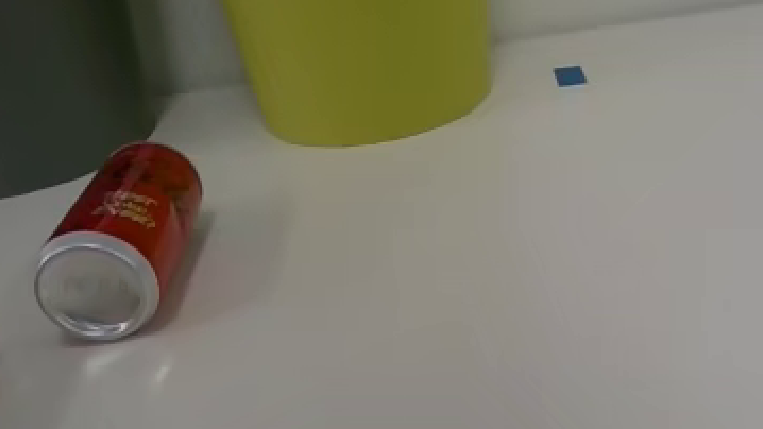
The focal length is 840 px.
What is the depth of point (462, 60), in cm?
52.0
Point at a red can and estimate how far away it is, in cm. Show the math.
Location: (117, 251)
Edges: (69, 214), (175, 267)
Size in pixels = sqrt((175 - 69)^2 + (267 - 214)^2) = 119 px
Physical size: about 4.9 cm
Distance from the camera = focal length * physical size / size in pixels = 840 * 4.9 / 119 = 34.6 cm
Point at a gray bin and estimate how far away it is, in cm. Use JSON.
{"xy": [24, 43], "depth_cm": 49.8}
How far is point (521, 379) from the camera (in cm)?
29.8
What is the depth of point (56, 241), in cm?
33.6
